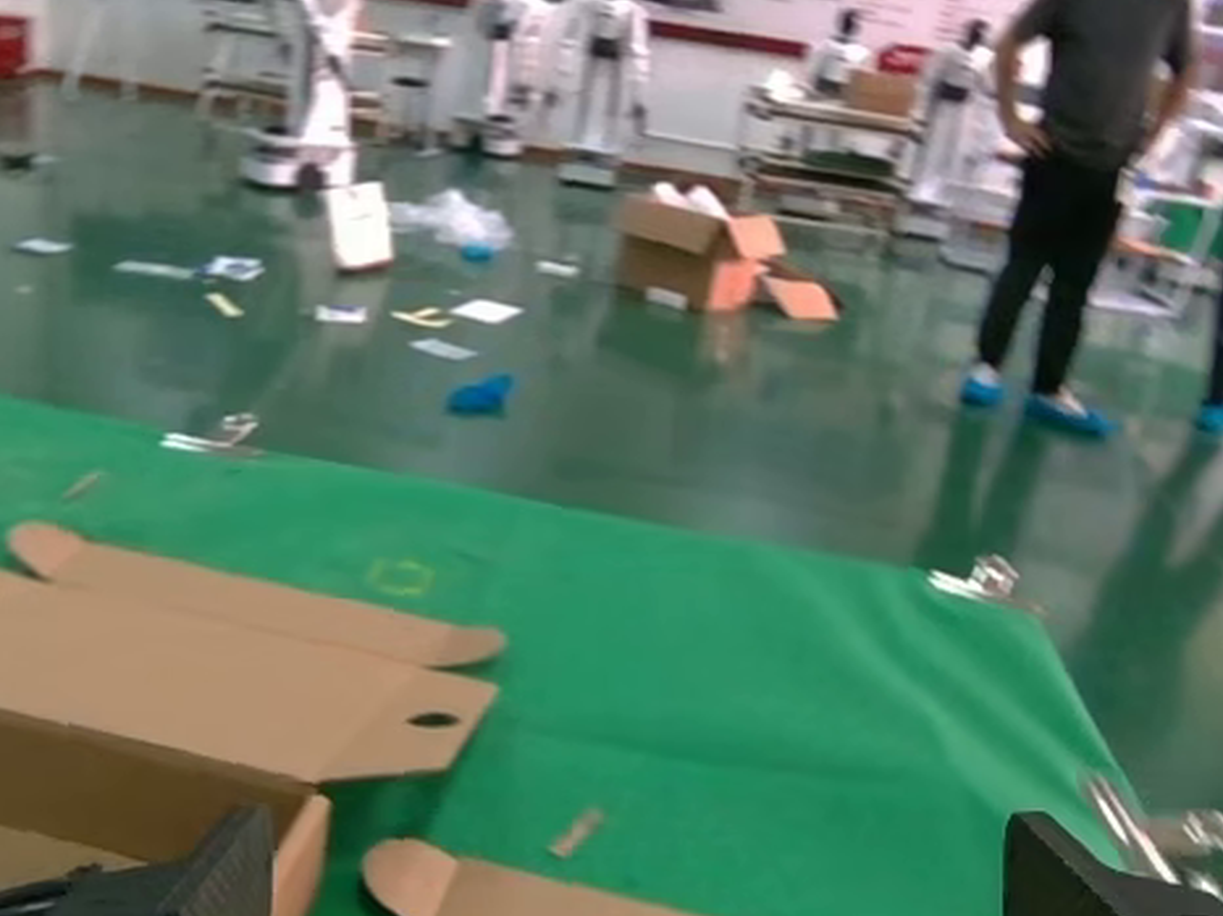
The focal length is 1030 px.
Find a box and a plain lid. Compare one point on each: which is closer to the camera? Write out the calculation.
Box: pixel (691, 258), depth ≈ 429.6 cm
Plain lid: pixel (224, 691), depth ≈ 48.1 cm
Depths: 48.1 < 429.6
Closer: plain lid
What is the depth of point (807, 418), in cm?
335.3
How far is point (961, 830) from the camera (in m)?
0.511
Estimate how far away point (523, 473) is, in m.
2.663
